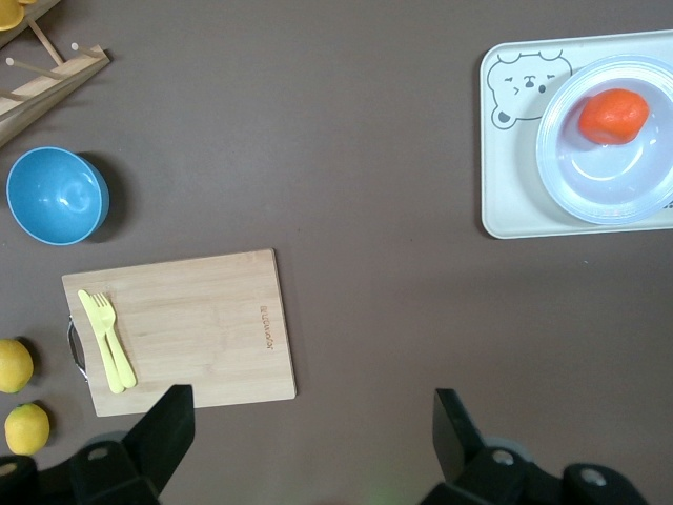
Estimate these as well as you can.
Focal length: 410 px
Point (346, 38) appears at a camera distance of 56.0 cm.
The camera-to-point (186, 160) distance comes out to 59.5 cm.
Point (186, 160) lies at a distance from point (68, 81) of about 18.7 cm.
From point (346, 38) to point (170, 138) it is 28.8 cm.
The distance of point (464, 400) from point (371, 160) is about 40.1 cm.
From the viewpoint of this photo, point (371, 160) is 58.8 cm away.
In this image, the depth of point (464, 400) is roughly 64.6 cm.
